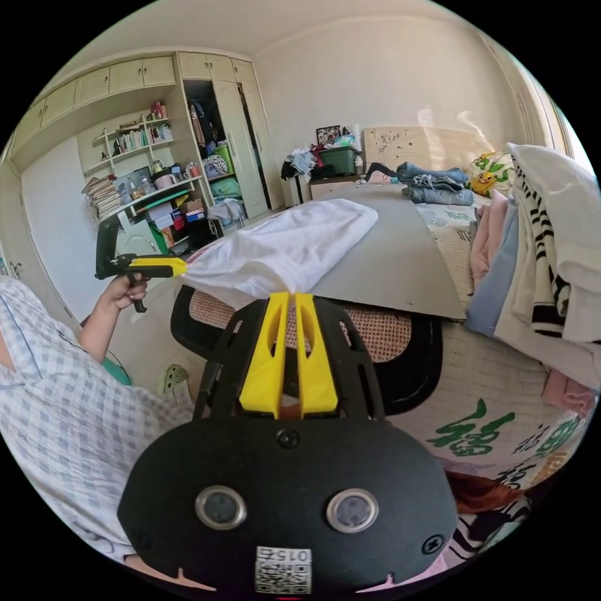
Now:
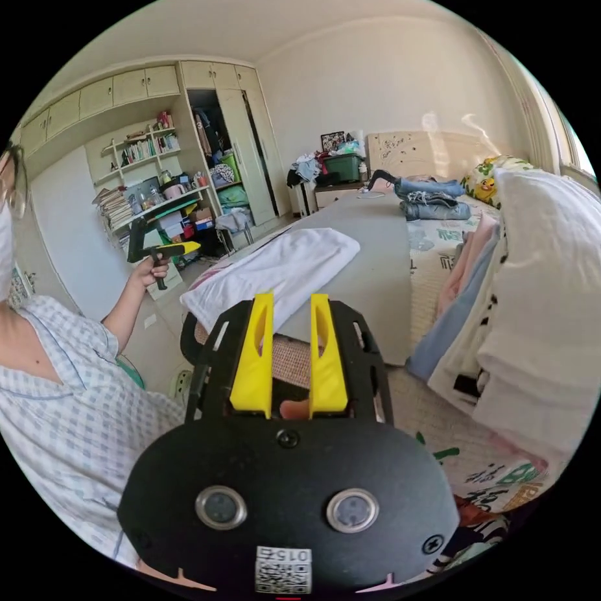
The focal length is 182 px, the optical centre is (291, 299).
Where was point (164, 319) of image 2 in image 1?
[152, 312]
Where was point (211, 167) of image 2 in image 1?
[203, 158]
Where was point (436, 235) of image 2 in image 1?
[445, 215]
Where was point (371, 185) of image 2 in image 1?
[367, 177]
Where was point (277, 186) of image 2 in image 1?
[271, 179]
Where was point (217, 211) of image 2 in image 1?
[209, 202]
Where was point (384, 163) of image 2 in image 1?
[381, 158]
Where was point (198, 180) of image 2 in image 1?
[190, 171]
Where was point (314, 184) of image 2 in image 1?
[308, 176]
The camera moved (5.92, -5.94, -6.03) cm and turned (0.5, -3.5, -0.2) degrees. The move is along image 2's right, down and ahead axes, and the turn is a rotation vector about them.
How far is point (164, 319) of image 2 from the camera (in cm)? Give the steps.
Match in image 1: (152, 312)
Lens distortion: too large to triangulate
Depth ≈ 150.7 cm
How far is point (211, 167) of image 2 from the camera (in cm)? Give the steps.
Match in image 1: (203, 158)
Lens distortion: too large to triangulate
Depth ≈ 196.8 cm
